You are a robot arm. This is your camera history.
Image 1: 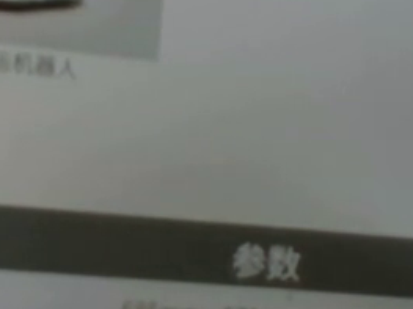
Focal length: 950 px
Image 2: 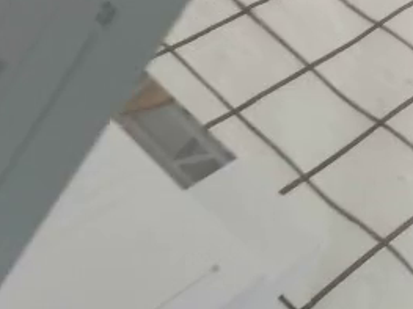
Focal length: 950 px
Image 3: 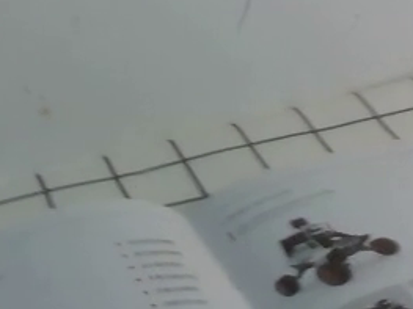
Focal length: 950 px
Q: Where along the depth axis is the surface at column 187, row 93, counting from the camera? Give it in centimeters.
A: 66.3 cm
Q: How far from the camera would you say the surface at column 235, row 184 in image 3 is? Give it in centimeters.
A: 61.8 cm
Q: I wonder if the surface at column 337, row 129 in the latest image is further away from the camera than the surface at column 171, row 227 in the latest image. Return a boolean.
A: true
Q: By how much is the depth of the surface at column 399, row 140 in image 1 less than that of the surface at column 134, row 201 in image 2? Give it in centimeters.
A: 21.2 cm
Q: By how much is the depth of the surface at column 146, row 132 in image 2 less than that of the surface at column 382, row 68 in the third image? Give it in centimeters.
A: 36.5 cm
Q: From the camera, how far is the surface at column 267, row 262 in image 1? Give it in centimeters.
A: 11.5 cm
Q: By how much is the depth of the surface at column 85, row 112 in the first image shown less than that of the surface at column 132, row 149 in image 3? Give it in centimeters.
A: 55.4 cm
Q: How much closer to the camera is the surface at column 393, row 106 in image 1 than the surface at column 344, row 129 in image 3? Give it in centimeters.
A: 56.2 cm
